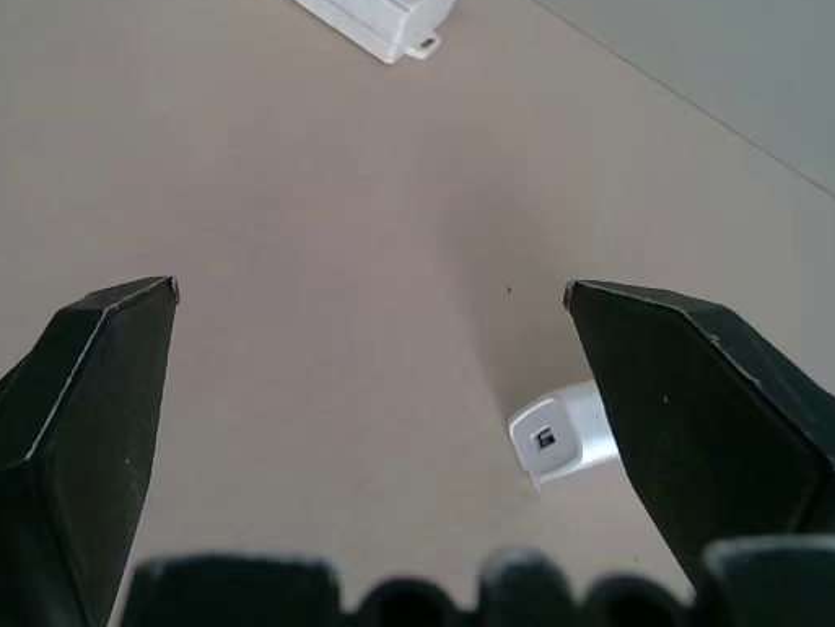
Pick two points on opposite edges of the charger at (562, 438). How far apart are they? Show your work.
True size ≈ 2.7 cm
Opposite edges: (547, 395), (574, 473)
Apparent size = sqrt((574 - 547)^2 + (473 - 395)^2) = 83 px
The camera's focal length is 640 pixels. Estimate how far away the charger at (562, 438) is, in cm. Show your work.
Depth = focal length * true size / apparent size = 640 * 2.7 / 83 = 20.8 cm
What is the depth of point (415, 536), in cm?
21.3
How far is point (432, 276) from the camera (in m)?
0.272
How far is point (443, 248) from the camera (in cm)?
28.2
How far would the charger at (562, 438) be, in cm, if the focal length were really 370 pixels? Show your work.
Depth = focal length * true size / apparent size = 370 * 2.7 / 83 = 12.0 cm
